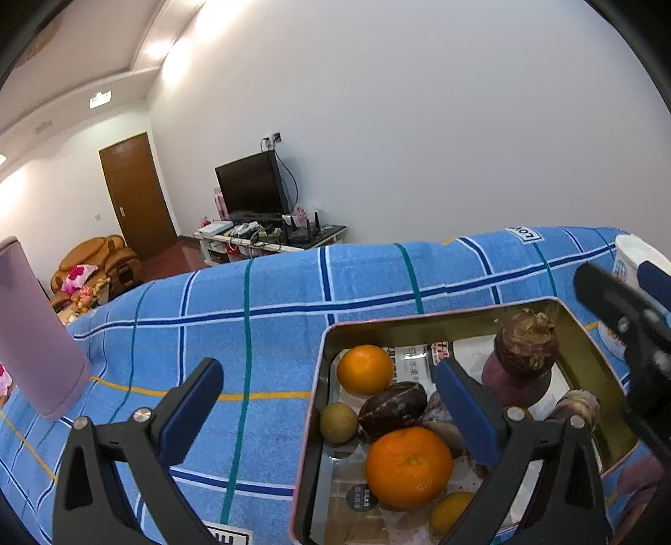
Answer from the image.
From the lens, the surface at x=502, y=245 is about 0.22 metres away.
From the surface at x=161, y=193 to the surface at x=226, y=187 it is 2.54 metres.
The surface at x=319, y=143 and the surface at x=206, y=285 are 1.36 metres apart.
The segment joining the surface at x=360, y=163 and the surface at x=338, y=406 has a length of 1.32 metres.
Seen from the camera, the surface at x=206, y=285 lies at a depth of 0.26 metres.
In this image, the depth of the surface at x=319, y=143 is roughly 1.33 metres.
